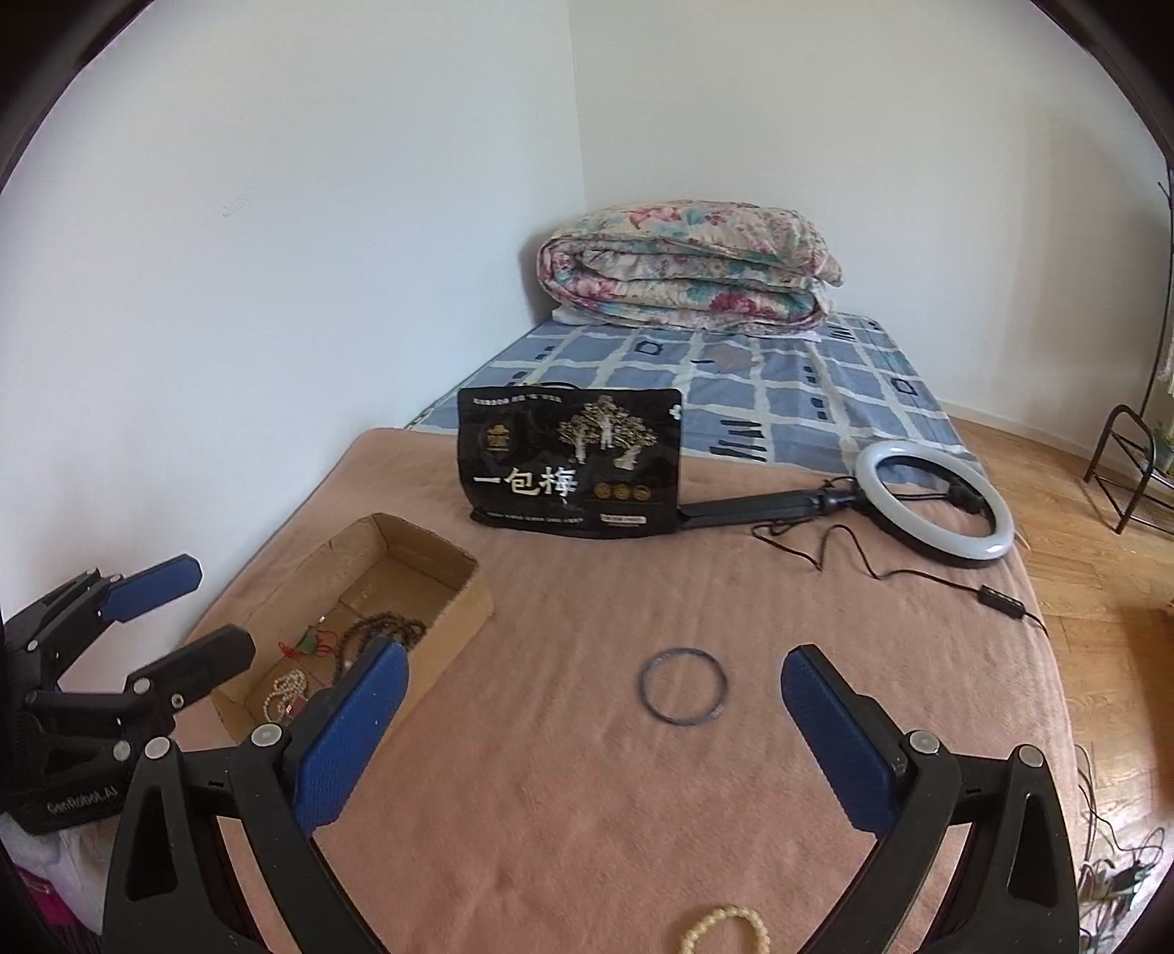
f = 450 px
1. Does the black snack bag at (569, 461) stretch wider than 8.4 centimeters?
yes
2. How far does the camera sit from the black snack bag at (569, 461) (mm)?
I'd say 465 millimeters.
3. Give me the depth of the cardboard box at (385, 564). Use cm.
The cardboard box at (385, 564) sits about 45.6 centimeters away.
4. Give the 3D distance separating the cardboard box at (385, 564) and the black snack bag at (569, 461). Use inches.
They're about 9.0 inches apart.
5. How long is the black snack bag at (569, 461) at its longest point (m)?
0.231 meters.
